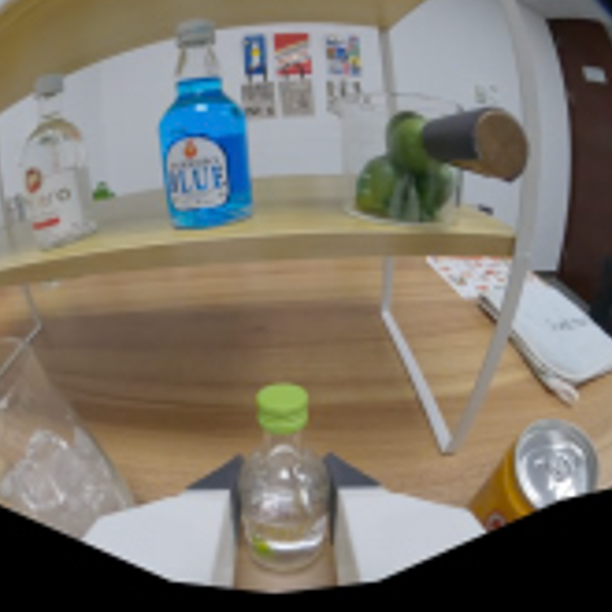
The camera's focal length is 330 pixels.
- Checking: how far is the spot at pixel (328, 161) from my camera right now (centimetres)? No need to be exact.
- 178 cm
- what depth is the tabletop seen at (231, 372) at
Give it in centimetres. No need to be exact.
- 29 cm
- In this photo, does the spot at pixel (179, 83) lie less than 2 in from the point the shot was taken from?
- Nope
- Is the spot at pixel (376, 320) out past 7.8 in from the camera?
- Yep
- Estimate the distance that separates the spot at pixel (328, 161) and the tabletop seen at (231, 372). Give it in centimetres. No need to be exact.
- 176 cm
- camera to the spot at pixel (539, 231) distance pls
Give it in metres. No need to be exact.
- 2.07 m
